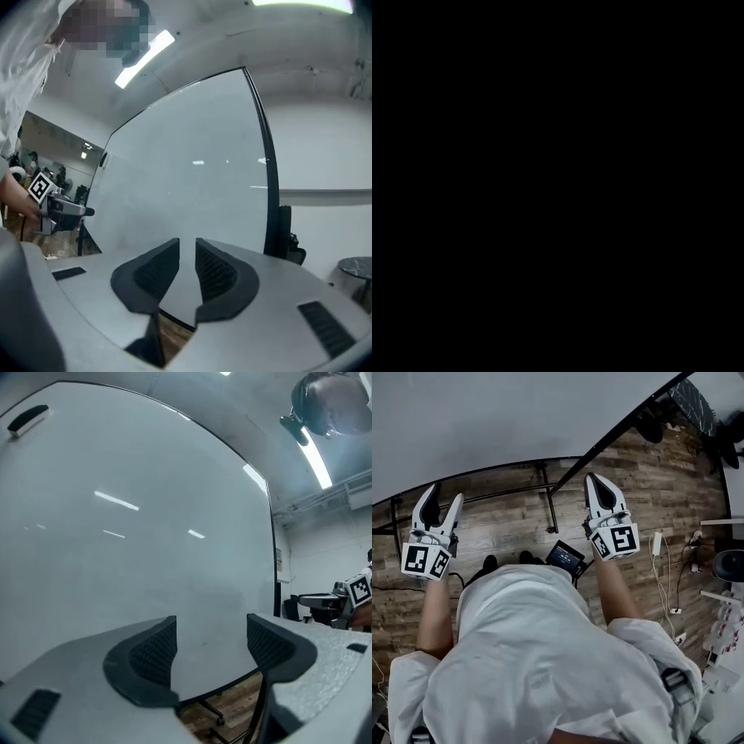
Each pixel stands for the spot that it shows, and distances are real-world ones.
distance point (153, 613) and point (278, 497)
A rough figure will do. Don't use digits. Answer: Three thousand two hundred fifty millimetres.
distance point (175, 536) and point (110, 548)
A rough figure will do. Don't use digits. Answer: One hundred thirty-five millimetres.
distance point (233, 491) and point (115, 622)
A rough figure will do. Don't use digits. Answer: Five hundred six millimetres.
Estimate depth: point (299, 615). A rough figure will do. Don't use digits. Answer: Two thousand one hundred eighteen millimetres.
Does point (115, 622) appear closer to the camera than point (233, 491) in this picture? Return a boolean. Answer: True
